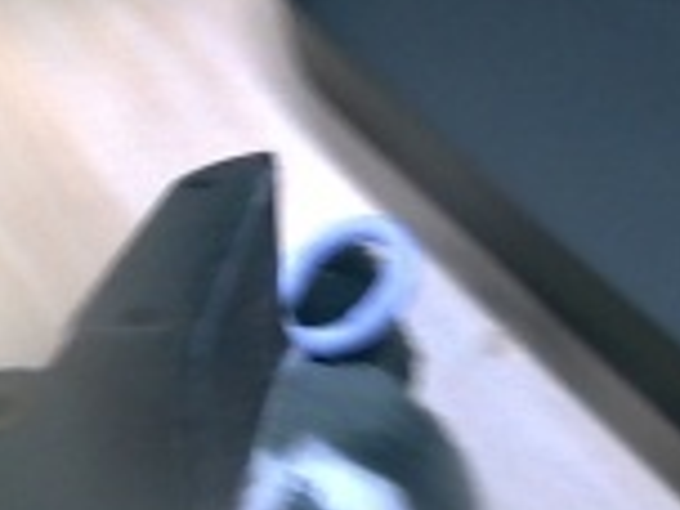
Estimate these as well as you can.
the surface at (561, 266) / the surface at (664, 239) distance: 3.6 centimetres
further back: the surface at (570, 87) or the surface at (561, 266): The surface at (570, 87)
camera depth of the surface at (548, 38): 23.8 centimetres
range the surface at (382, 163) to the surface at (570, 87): 4.9 centimetres
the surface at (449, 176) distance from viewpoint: 19.6 centimetres
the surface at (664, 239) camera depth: 19.7 centimetres
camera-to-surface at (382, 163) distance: 22.3 centimetres
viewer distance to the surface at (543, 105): 22.5 centimetres
